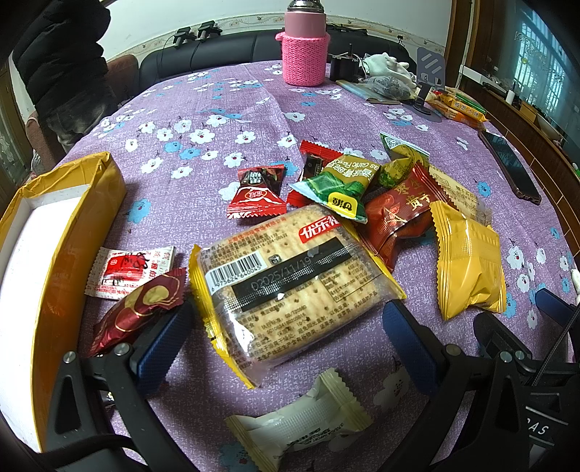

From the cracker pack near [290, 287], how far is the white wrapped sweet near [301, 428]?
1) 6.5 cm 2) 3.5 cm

1

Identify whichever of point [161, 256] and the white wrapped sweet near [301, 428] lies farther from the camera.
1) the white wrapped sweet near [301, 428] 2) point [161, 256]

2

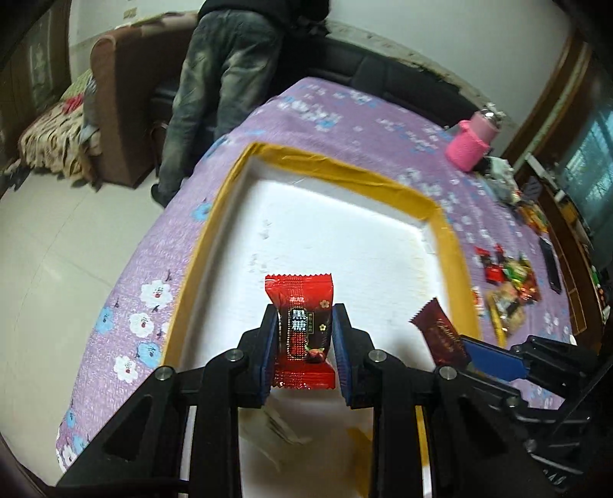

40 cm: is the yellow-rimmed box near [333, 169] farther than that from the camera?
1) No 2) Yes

1

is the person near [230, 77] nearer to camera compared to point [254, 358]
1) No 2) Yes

1

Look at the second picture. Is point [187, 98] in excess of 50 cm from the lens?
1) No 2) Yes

2

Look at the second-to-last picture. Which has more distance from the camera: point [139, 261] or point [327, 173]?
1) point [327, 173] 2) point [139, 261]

1

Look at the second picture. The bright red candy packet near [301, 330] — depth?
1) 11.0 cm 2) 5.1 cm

1

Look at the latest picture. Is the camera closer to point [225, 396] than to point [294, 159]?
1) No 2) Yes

2

